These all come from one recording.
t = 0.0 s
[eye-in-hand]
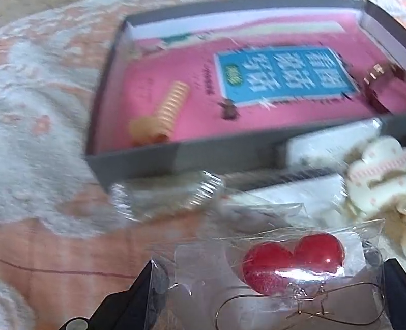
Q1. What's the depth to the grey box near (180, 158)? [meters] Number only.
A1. 0.193

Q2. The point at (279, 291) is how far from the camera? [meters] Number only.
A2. 0.087

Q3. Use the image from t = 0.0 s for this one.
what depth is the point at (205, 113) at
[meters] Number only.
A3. 0.253

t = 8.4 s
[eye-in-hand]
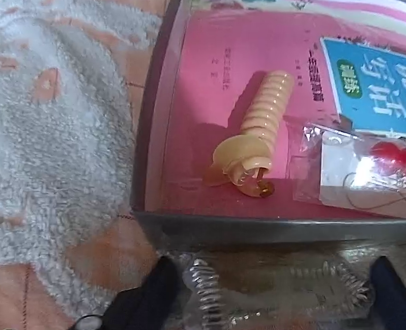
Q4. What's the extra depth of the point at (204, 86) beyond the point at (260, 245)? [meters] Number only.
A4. 0.062

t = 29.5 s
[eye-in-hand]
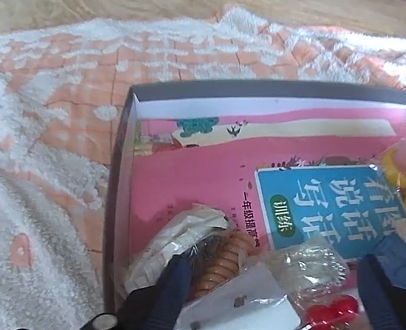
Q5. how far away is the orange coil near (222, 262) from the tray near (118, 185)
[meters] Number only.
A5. 0.083

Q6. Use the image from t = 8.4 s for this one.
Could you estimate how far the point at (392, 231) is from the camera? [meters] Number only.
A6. 0.100

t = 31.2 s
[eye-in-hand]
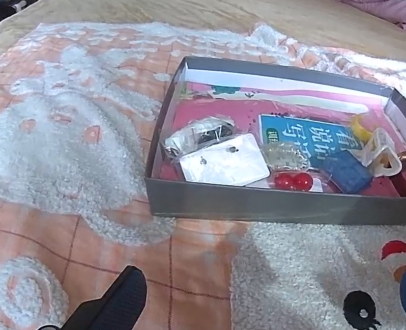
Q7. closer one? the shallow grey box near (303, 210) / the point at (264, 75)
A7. shallow grey box near (303, 210)

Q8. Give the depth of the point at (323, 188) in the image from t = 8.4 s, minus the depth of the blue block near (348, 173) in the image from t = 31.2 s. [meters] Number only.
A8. -0.124

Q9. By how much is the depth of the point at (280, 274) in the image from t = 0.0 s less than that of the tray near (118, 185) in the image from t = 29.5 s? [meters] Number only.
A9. 0.113

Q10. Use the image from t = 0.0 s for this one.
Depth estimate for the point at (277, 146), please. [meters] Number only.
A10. 0.190

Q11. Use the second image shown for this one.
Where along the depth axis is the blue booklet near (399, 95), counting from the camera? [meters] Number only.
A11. 0.174

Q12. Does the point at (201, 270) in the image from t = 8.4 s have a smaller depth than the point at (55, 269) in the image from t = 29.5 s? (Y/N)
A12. Y

